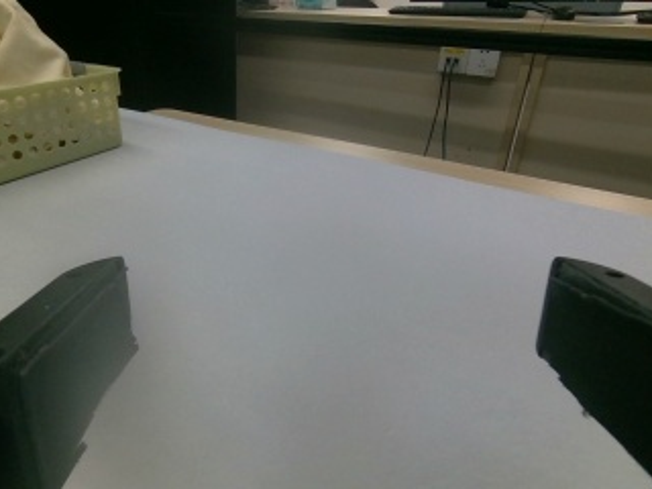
The distance between the lens and pixel (x=170, y=70) is 1.22 m.
Of pixel (x=302, y=373) and pixel (x=333, y=145), the camera is farther from pixel (x=333, y=145).
Of pixel (x=435, y=184) and pixel (x=351, y=60), the one nearer the lens is pixel (x=435, y=184).
The range from the camera to pixel (x=19, y=74) is 0.39 m.
From where the picture was taken, pixel (x=616, y=139) is about 1.31 m away.
